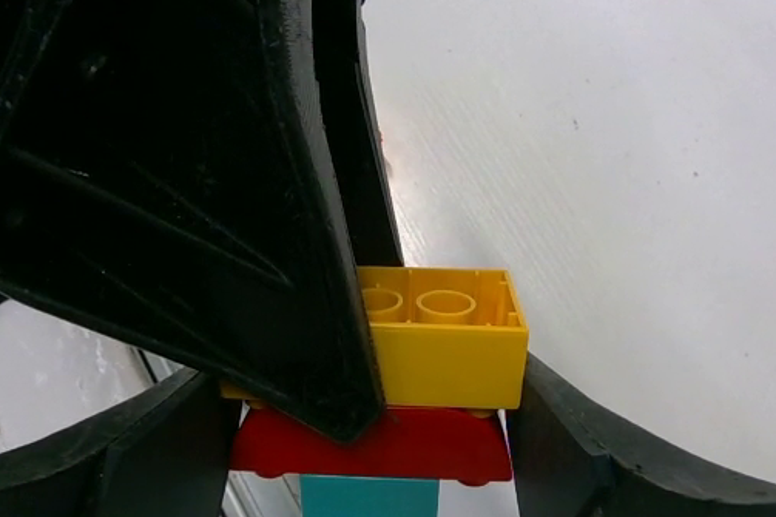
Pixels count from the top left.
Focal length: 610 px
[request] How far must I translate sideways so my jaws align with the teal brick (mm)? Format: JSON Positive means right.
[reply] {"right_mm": -5}
